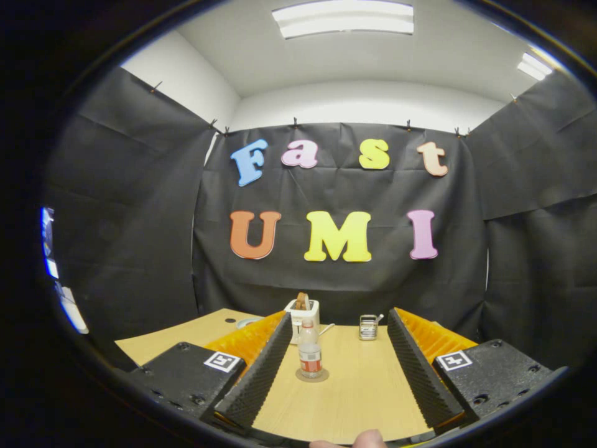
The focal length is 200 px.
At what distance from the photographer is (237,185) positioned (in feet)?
4.516

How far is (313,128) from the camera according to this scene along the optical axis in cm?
135.2

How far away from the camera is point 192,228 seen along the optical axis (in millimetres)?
1336

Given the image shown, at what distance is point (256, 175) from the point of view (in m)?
1.352

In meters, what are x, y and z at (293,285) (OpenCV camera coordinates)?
(-0.037, 0.372, 1.035)

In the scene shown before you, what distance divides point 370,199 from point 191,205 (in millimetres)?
1230

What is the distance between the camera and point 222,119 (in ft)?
7.932

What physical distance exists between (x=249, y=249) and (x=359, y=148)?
997mm

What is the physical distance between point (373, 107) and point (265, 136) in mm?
1221

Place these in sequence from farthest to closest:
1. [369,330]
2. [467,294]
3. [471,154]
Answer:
[471,154], [467,294], [369,330]

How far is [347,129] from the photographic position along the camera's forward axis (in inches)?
50.23

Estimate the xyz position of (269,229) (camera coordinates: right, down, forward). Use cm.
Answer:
(-17.0, 3.8, 118.0)

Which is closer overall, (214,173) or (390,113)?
(214,173)

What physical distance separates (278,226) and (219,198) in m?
0.543

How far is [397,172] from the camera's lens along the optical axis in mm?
1084

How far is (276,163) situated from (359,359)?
4.343 feet

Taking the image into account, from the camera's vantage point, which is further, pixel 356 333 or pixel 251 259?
pixel 251 259

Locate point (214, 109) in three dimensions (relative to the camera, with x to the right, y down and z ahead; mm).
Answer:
(-1281, -1814, 2264)

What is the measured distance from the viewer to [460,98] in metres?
1.442

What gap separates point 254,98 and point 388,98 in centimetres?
190.0

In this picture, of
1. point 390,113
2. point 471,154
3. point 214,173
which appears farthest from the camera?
point 390,113

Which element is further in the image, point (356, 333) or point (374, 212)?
point (374, 212)

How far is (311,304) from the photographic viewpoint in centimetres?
80.8
